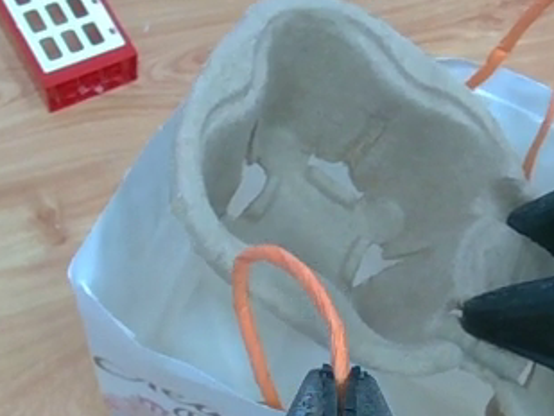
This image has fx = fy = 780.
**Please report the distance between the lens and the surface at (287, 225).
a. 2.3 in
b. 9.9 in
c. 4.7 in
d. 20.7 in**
b.

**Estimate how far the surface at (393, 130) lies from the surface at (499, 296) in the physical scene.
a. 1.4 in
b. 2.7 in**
b.

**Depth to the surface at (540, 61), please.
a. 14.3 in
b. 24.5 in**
b.

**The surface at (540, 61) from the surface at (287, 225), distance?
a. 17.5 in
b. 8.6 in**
a.

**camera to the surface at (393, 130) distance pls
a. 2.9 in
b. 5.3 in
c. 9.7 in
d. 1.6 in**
c.

